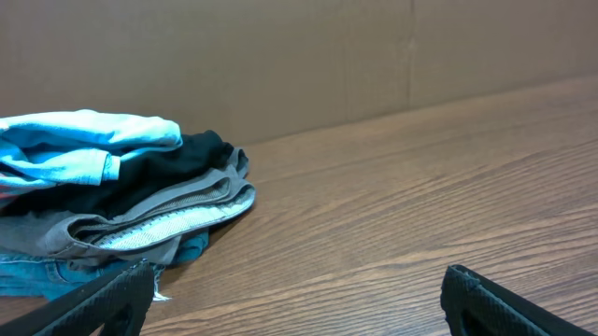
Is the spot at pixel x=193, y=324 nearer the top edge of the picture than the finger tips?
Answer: No
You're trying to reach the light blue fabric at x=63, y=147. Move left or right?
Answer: Left
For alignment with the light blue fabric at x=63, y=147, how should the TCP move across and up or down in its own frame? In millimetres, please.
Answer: Left 213 millimetres, down 30 millimetres
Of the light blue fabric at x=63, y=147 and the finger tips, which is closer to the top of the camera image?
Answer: The light blue fabric at x=63, y=147
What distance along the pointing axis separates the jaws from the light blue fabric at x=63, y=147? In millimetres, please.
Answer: Approximately 180 millimetres
